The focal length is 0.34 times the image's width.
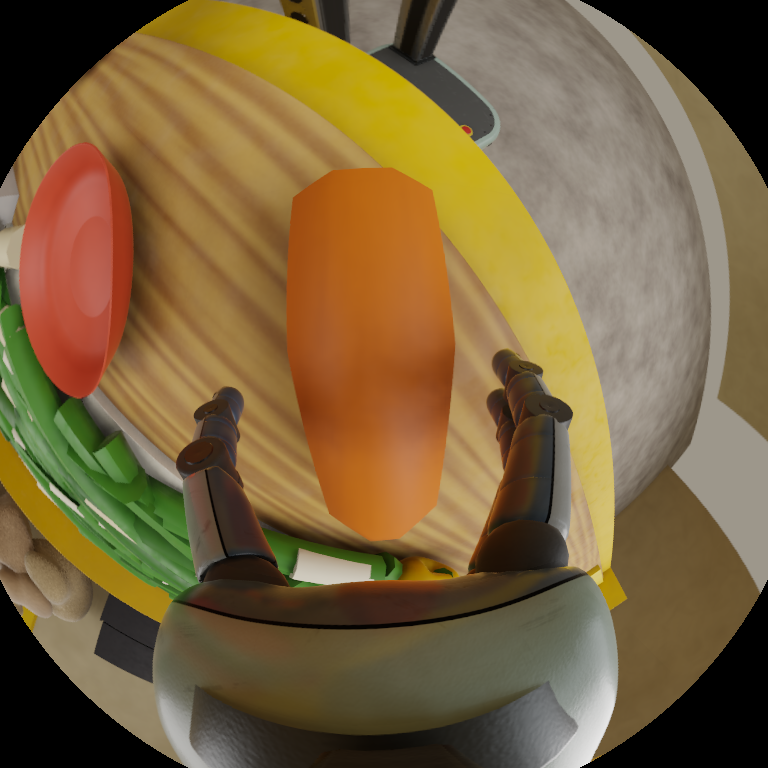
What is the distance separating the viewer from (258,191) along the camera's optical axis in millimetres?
144

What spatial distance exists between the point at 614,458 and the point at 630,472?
826 millimetres

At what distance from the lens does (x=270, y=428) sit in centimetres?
24.0

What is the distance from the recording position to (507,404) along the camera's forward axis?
0.118 metres

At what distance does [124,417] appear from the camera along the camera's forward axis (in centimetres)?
21.9

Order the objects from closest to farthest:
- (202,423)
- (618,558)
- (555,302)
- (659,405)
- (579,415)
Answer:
(202,423) < (555,302) < (579,415) < (659,405) < (618,558)

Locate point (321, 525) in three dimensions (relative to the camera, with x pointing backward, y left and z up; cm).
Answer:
(-32.1, 8.8, -19.9)

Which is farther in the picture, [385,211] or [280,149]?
[280,149]

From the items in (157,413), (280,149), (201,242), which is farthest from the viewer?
(157,413)

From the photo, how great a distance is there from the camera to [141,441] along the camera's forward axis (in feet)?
0.745

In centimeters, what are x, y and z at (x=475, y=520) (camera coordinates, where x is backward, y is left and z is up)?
(-34.7, -14.2, -21.1)

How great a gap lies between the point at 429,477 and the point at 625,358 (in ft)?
6.583

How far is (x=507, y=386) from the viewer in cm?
10.1

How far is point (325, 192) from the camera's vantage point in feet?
0.300

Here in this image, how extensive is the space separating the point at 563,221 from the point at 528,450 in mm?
1413

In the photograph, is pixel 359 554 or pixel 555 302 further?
pixel 359 554

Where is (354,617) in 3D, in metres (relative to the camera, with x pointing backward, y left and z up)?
(-0.023, 0.004, -0.029)

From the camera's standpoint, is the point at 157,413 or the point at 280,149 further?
the point at 157,413

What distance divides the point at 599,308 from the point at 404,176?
1604mm

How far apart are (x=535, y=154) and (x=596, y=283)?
2.467 ft

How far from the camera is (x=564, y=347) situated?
0.954 feet

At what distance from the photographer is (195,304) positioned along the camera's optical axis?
0.178m

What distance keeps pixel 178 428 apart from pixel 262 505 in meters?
0.149
